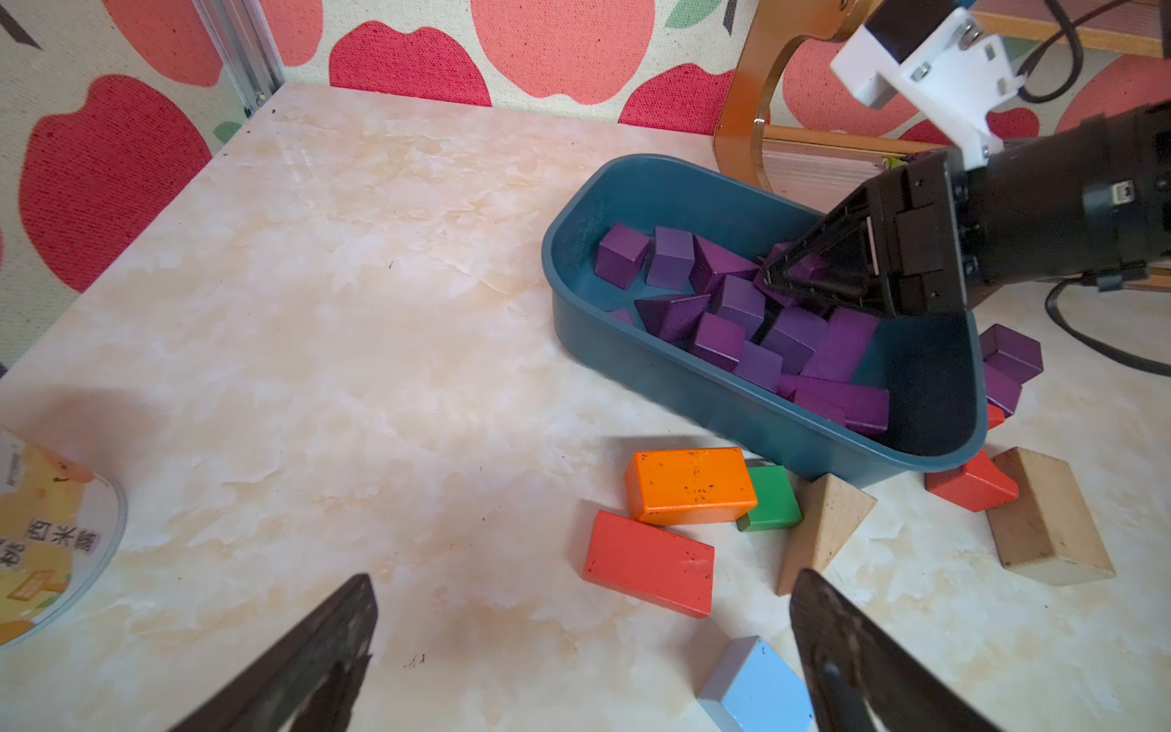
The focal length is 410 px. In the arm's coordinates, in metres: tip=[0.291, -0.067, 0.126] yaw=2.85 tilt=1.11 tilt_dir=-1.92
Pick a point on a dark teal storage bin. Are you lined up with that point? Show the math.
Dark teal storage bin: at (921, 359)
Going straight down, the gripper lands at: (551, 635)
Error right in the picture ≈ 0.223 m
Error up in the picture ≈ 0.134 m
Picture right, in the arm's axes = (cos(yaw), sin(yaw)) = (cos(2.85), sin(2.85)) = (-0.958, 0.287)
Picture up, in the arm's axes = (-sin(yaw), cos(yaw)) = (-0.287, -0.958)
Move = error right × picture right + error up × picture up = 0.223 × (-0.958, 0.287) + 0.134 × (-0.287, -0.958) = (-0.252, -0.064) m
New position = tip + move = (0.291, -0.067) + (-0.252, -0.064) = (0.039, -0.131) m
Length of the move = √((-0.252)² + (-0.064)²) = 0.260 m
Lined up (within 0.02 m)? 0.260 ≥ 0.02, so no
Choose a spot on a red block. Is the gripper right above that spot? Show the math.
Red block: at (648, 562)
Going straight down, the gripper lands at: (551, 635)
Error right in the picture ≈ 0.044 m
Error up in the picture ≈ 0.026 m
Picture right, in the arm's axes = (cos(yaw), sin(yaw)) = (cos(2.85), sin(2.85)) = (-0.958, 0.287)
Picture up, in the arm's axes = (-sin(yaw), cos(yaw)) = (-0.287, -0.958)
Move = error right × picture right + error up × picture up = 0.044 × (-0.958, 0.287) + 0.026 × (-0.287, -0.958) = (-0.050, -0.012) m
New position = tip + move = (0.291, -0.067) + (-0.050, -0.012) = (0.241, -0.079) m
Length of the move = √((-0.050)² + (-0.012)²) = 0.051 m
Lined up (within 0.02 m)? 0.051 ≥ 0.02, so no
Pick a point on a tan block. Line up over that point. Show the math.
Tan block: at (835, 507)
Going straight down, the gripper lands at: (551, 635)
Error right in the picture ≈ 0.138 m
Error up in the picture ≈ 0.049 m
Picture right, in the arm's axes = (cos(yaw), sin(yaw)) = (cos(2.85), sin(2.85)) = (-0.958, 0.287)
Picture up, in the arm's axes = (-sin(yaw), cos(yaw)) = (-0.287, -0.958)
Move = error right × picture right + error up × picture up = 0.138 × (-0.958, 0.287) + 0.049 × (-0.287, -0.958) = (-0.146, -0.007) m
New position = tip + move = (0.291, -0.067) + (-0.146, -0.007) = (0.145, -0.074) m
Length of the move = √((-0.146)² + (-0.007)²) = 0.146 m
Lined up before moving (within 0.02 m)? 0.146 ≥ 0.02, so no
